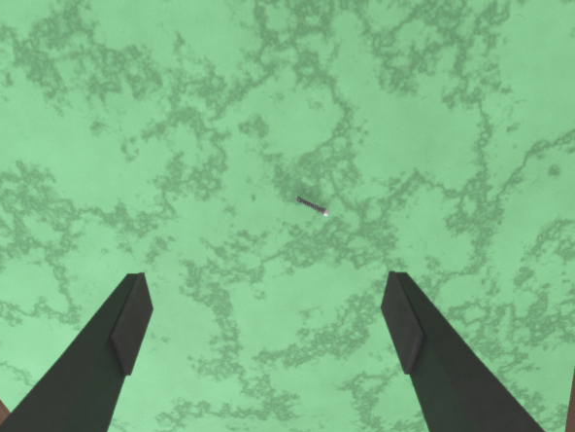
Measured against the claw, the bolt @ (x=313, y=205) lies right.
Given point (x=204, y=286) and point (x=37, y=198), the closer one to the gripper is point (x=204, y=286).
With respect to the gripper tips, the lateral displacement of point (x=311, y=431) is 36 millimetres to the right.
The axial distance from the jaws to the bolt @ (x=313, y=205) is 86 millimetres.
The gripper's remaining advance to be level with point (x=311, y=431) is 58 millimetres.
